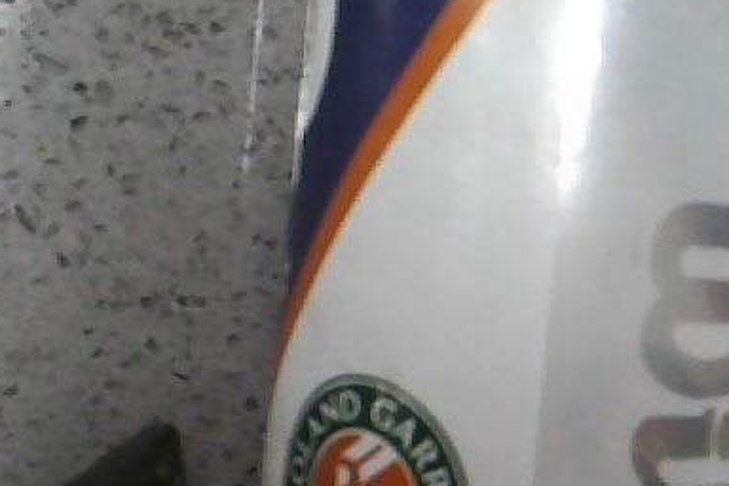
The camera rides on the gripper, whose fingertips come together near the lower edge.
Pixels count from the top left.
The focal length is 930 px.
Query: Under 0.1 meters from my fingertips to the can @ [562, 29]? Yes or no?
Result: yes
